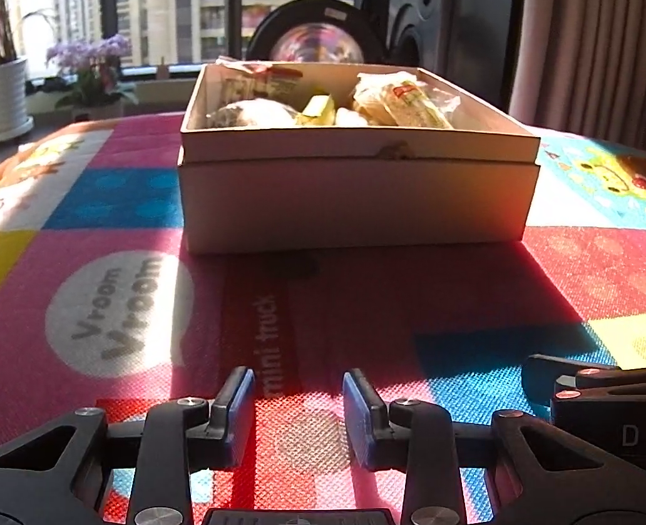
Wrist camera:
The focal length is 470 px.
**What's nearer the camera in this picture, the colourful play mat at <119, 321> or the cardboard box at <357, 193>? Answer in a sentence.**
Weighing the colourful play mat at <119, 321> against the cardboard box at <357, 193> for camera distance, the nearer is the colourful play mat.

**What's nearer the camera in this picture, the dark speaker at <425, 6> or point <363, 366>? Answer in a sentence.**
Weighing the dark speaker at <425, 6> against point <363, 366> for camera distance, the nearer is point <363, 366>.

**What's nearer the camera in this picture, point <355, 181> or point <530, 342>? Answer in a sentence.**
Weighing point <355, 181> against point <530, 342> for camera distance, the nearer is point <530, 342>.

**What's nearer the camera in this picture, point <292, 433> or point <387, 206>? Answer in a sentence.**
Weighing point <292, 433> against point <387, 206> for camera distance, the nearer is point <292, 433>.

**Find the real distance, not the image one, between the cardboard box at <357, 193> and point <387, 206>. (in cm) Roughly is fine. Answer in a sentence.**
From the cardboard box at <357, 193> to point <387, 206> it is 2 cm.

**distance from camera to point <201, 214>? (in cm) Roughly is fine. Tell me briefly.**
The distance from the camera to point <201, 214> is 23 cm.

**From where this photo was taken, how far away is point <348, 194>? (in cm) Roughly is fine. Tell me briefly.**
Point <348, 194> lies at roughly 24 cm from the camera.

